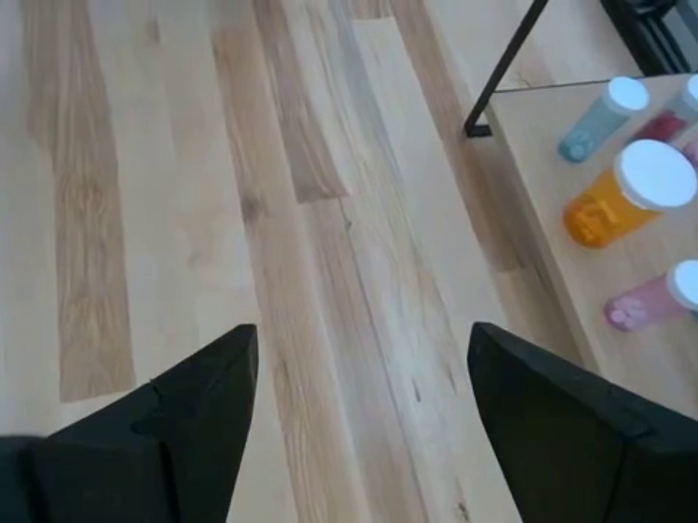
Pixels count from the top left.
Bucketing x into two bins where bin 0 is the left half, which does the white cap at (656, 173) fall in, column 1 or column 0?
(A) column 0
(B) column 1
B

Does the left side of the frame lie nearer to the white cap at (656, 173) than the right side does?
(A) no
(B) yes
A

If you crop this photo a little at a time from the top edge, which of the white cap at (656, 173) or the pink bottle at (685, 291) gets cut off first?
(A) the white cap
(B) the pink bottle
A

